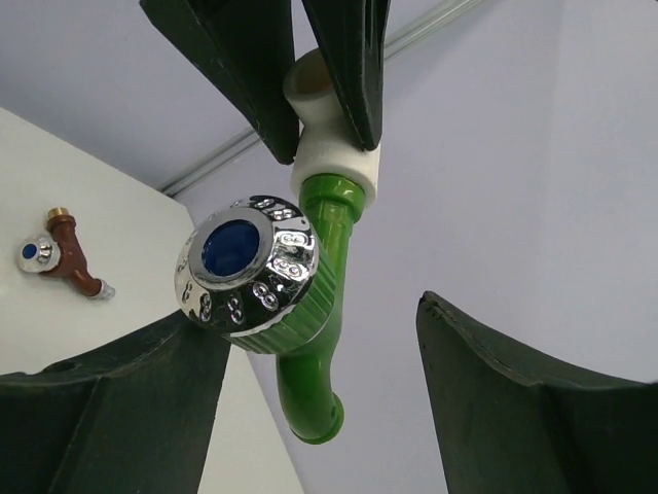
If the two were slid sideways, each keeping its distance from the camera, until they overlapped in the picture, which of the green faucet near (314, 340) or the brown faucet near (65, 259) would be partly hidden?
the brown faucet
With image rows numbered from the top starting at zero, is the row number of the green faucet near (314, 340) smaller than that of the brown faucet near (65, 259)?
no
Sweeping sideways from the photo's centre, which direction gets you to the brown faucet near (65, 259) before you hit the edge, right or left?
left
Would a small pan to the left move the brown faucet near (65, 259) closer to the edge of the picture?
no
